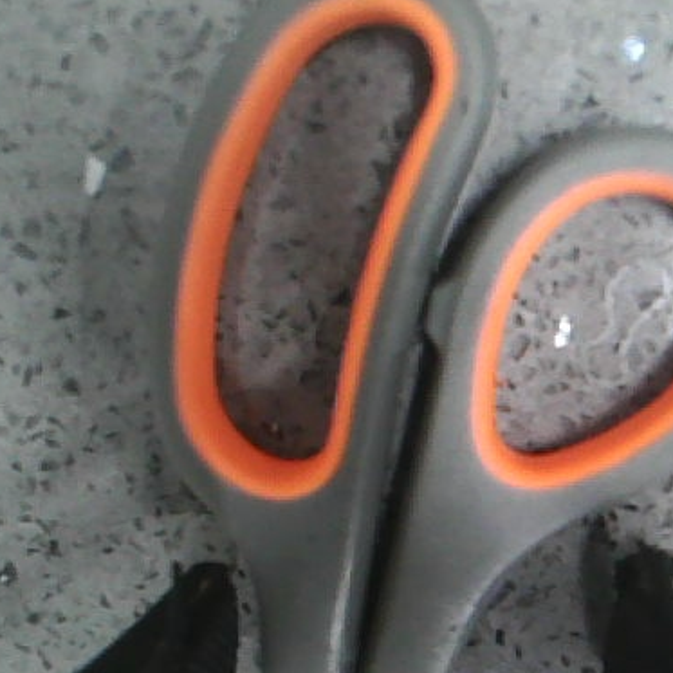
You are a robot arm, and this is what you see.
How far is the scissors at <377, 540> from my fingertips (m)?

The distance from the fingertips to the scissors at <377, 540> is 0.015 m.

